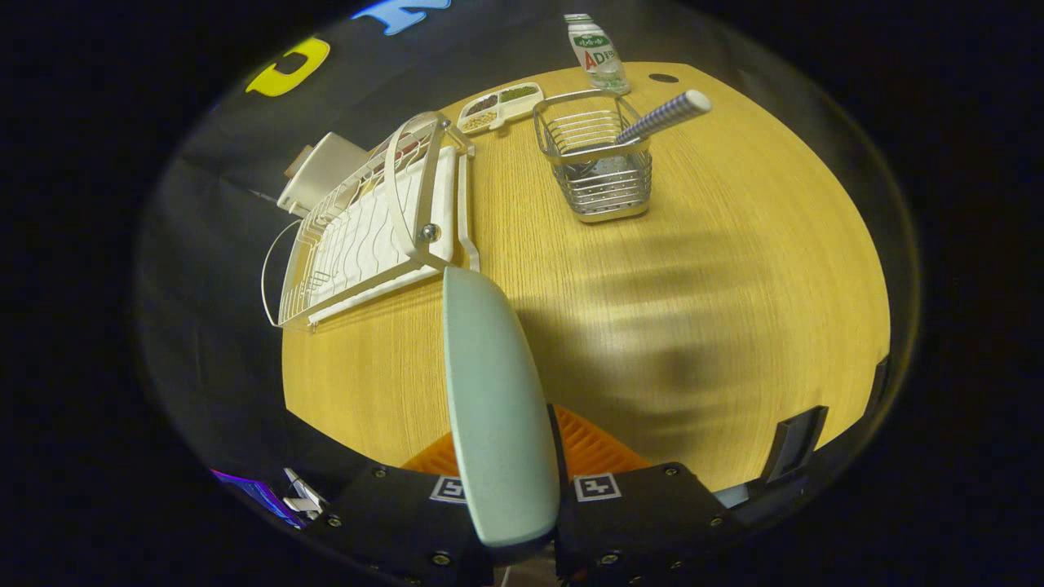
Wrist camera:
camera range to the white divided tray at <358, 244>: 35.0 cm
